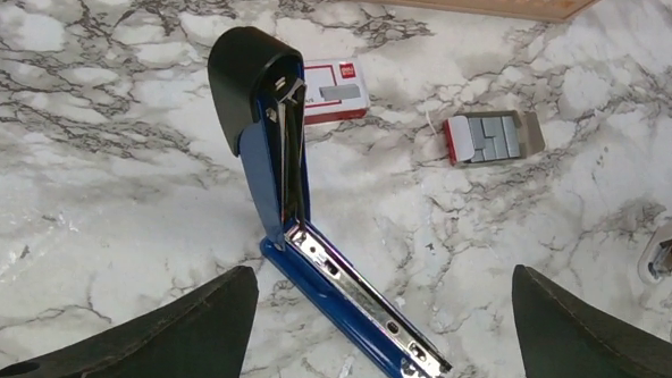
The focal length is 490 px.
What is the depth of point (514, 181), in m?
0.41
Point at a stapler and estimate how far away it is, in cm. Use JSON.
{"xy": [255, 66], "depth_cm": 16.4}
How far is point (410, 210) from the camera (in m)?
0.36
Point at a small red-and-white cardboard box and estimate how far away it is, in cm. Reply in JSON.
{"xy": [336, 92], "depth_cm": 32.4}
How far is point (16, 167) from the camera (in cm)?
24.8
